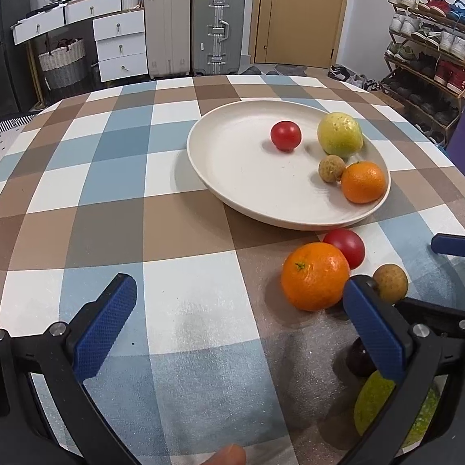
The width across the red tomato works out to 3.3 cm.
Of the yellow-green fruit and the door, the more distant from the viewpoint is the door.
In the comparison between the cream plate and the orange, the closer to the camera is the orange.
Measured from the camera, the small brown longan is 21.2 cm away.
